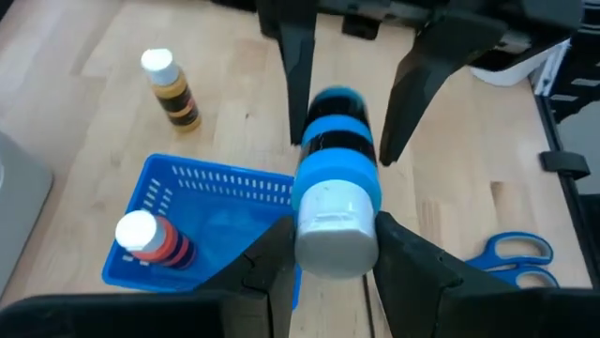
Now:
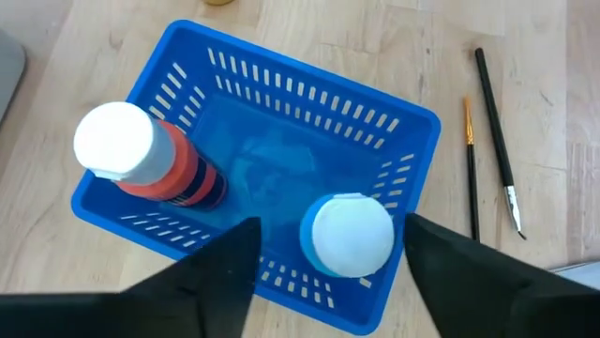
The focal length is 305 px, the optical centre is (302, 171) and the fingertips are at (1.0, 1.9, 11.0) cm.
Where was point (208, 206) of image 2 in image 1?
[184, 264]
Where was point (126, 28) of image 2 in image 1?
[122, 152]
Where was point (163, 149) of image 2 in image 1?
[160, 232]
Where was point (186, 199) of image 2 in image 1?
[170, 261]
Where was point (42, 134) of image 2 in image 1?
[63, 229]
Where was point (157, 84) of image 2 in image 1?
[144, 193]
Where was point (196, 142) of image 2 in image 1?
[171, 222]
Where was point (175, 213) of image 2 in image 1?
[161, 271]
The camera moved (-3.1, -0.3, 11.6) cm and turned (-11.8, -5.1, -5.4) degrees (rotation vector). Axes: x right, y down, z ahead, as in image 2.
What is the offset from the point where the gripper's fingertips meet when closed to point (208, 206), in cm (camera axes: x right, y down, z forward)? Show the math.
In image 1: (184, 264)
Lens distortion: small, but the point shifts too little to triangulate reliably
Depth ~ 18.0 cm
Right of the camera = (x - centre x) * depth / focal length = (208 - 302) * 18.0 / 305 = -5.5 cm
Down from the camera = (y - centre y) * depth / focal length = (206 - 171) * 18.0 / 305 = 2.1 cm
Offset = (right, down, depth) - fingertips = (-5.5, 2.1, 18.0) - (1.0, 1.9, 11.0) = (-6.5, 0.2, 7.0) cm
Between the fingers? no
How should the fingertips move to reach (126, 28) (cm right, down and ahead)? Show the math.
In image 1: (122, 152)
Lens distortion: small
Without the rotation = (122, 152) rotated by (11.8, 5.1, 5.4) degrees = (156, 74)
Shift in y = 74 - 28 = 46 px
Pixels from centre = 74 - 171 = -97 px
Depth = (focal length * move down - pixels from centre * move ahead) / shift = (305 * (-0.3) - (-97) * 11.6) / 46 = (-91.5 - (-1125.2)) / 46 = 1033.7 / 46 = 22.5 cm
Right of the camera ~ -13.2 cm
Down from the camera ~ -10.8 cm
Offset = (right, down, depth) - fingertips = (-13.2, -10.8, 22.5) - (1.0, 1.9, 11.0) = (-14.2, -12.7, 11.5) cm
Between the fingers? no
